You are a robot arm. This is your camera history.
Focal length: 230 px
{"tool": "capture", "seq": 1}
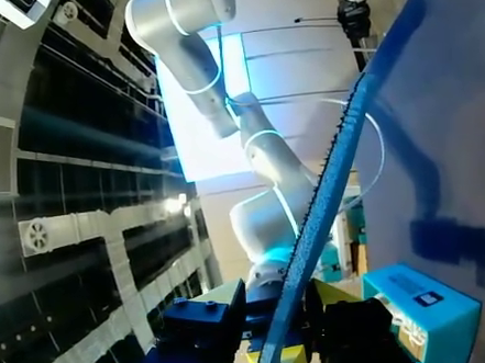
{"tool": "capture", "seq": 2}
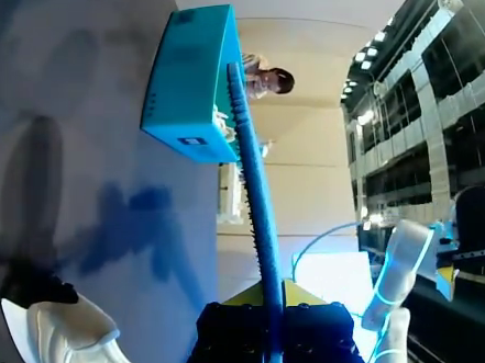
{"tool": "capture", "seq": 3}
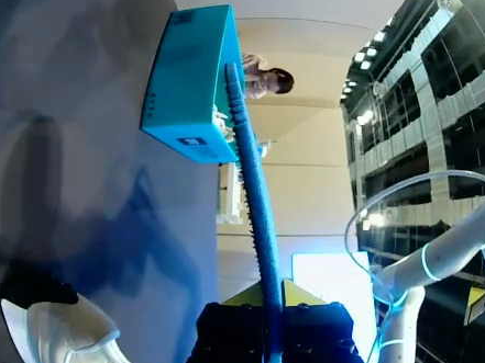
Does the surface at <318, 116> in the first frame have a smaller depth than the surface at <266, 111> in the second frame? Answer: yes
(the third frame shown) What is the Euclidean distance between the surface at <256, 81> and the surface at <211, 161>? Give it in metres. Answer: about 1.26 m
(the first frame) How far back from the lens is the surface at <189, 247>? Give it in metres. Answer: about 6.26 m
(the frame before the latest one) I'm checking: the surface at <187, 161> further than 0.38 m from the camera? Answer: yes
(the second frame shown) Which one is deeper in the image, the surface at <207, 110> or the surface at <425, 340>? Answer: the surface at <425, 340>
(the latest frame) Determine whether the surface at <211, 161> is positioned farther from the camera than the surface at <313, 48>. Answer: no
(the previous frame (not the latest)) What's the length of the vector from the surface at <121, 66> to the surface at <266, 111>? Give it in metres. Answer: about 2.61 m
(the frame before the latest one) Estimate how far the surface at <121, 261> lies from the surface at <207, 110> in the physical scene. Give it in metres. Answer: about 0.29 m
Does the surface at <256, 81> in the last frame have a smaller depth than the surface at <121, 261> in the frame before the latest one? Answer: no
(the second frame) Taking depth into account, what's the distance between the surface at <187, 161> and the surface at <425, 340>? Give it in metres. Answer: about 5.64 m
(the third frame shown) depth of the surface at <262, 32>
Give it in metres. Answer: about 1.74 m
